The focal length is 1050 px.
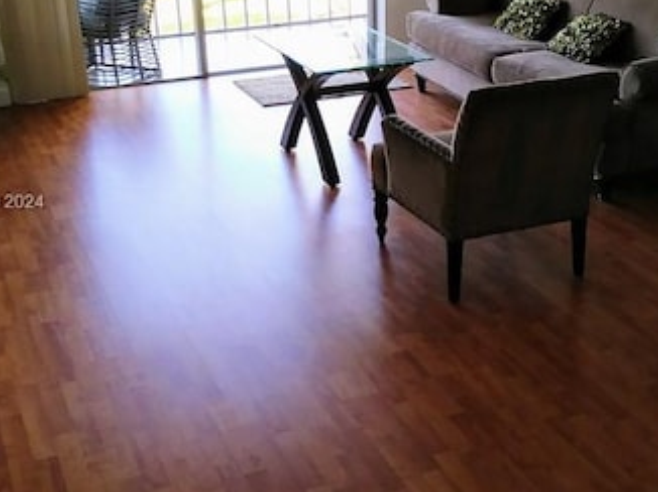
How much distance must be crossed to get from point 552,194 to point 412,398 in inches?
40.3

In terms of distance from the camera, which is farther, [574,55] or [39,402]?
[574,55]

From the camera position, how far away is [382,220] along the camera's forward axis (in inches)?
168

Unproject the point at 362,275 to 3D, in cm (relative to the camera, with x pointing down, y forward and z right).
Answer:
(11, 403, 13)

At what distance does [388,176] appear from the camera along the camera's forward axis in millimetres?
4102

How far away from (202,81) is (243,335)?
3.18 m

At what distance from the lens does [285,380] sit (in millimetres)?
3370

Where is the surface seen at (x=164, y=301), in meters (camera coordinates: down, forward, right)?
(0.20, 3.89, -0.59)

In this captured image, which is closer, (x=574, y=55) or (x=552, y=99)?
(x=552, y=99)

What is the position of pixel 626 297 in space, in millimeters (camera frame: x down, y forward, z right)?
(191, 3797, 1097)

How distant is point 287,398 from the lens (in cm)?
327

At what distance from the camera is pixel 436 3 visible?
6.12 meters

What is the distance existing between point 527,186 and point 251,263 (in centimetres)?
114

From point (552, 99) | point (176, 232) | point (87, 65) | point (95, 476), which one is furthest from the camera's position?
point (87, 65)

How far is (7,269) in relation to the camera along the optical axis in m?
4.19

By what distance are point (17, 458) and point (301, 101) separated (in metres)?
2.49

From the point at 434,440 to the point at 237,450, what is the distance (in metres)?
0.56

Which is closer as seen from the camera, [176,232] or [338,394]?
[338,394]

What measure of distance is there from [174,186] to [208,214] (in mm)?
394

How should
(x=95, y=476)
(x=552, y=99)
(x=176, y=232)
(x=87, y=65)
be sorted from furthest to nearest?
(x=87, y=65) → (x=176, y=232) → (x=552, y=99) → (x=95, y=476)

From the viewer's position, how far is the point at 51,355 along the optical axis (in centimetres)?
357

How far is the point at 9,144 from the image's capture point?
5.57 metres

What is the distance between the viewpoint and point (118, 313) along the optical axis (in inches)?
150
